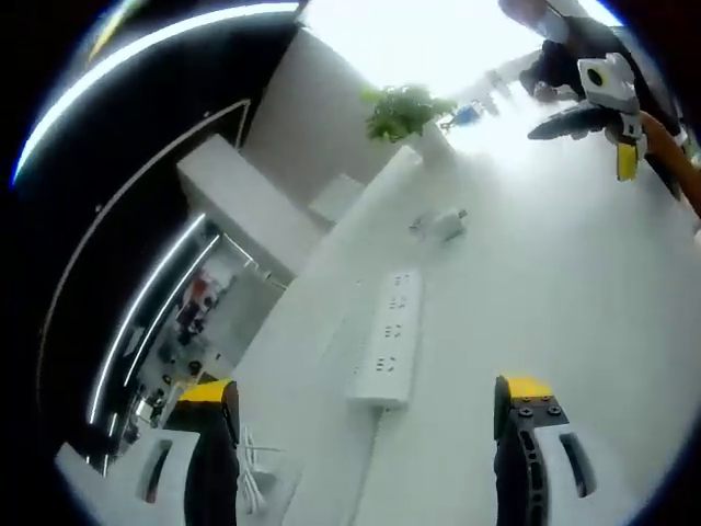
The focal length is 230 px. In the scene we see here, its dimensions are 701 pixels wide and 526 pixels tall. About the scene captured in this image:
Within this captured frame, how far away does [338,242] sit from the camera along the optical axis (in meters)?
0.869

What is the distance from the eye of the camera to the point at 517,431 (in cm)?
5.1

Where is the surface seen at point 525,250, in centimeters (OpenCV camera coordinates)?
(20.2, -3.0, 23.2)

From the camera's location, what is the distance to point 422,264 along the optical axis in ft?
1.249

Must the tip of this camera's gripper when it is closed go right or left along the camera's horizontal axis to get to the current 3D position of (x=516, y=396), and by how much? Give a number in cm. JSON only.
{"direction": "right", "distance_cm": 6.8}

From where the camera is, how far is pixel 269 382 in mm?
494

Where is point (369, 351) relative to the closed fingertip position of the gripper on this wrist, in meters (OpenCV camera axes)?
(0.014, 0.044, 0.153)

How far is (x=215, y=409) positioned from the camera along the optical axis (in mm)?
71

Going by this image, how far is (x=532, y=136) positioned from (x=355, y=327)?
1.918 feet

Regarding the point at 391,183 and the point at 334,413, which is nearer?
the point at 334,413

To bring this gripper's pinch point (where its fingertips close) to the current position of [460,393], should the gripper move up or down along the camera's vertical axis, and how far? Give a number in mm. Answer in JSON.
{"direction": "down", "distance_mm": 63}

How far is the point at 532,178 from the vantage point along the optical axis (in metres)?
0.289

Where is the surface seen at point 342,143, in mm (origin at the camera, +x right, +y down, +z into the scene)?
(-211, -1551, 2417)

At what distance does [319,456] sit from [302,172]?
348.6 centimetres

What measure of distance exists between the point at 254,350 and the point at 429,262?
710 mm

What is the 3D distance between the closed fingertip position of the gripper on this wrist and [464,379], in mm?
136

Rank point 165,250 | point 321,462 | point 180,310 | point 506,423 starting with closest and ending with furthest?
point 506,423
point 321,462
point 165,250
point 180,310

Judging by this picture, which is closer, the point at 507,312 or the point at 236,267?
the point at 507,312

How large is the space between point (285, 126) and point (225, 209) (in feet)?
4.481

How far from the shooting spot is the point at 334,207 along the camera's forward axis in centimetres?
140.0

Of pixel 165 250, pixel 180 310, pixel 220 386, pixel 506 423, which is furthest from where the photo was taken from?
pixel 180 310

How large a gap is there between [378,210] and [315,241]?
7.400 feet

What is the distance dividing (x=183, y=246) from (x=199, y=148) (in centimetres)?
220.8

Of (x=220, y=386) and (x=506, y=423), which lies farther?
(x=220, y=386)

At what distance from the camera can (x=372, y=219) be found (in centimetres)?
75.4

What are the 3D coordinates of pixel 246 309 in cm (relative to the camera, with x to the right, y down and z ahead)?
(-58.5, 17.9, 109.1)

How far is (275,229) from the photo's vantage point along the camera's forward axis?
2.637m
